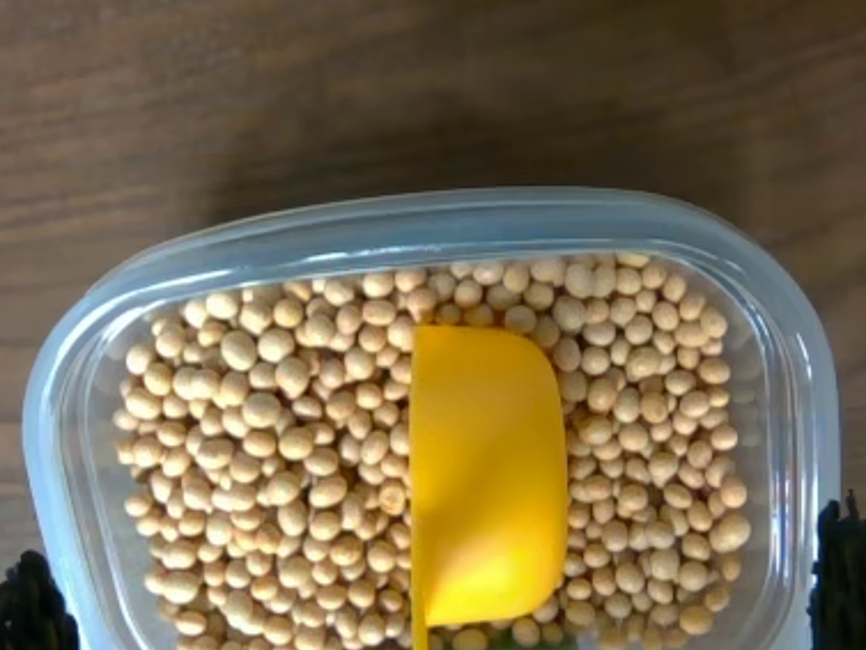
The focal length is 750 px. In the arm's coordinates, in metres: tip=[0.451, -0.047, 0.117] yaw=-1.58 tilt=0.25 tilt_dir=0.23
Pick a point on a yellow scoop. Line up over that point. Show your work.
Yellow scoop: pixel (485, 471)
Going straight down, the gripper lands at: (432, 467)
Error right in the image ≈ 0.011 m
Error up in the image ≈ -0.001 m
Image right, in the arm's axes = (cos(yaw), sin(yaw)) = (cos(-1.58), sin(-1.58)) = (-0.009, -1.000)
Image up, in the arm's axes = (-sin(yaw), cos(yaw)) = (1.000, -0.009)
Move = error right × image right + error up × image up = 0.011 × (-0.009, -1.000) + (-0.001) × (1.000, -0.009) = (-0.001, -0.011) m
New position = tip + move = (0.451, -0.047) + (-0.001, -0.011) = (0.450, -0.058) m
Distance to move = √((-0.001)² + (-0.011)²) = 0.011 m
Lined up already (within 0.02 m)? 0.011 < 0.02, so yes
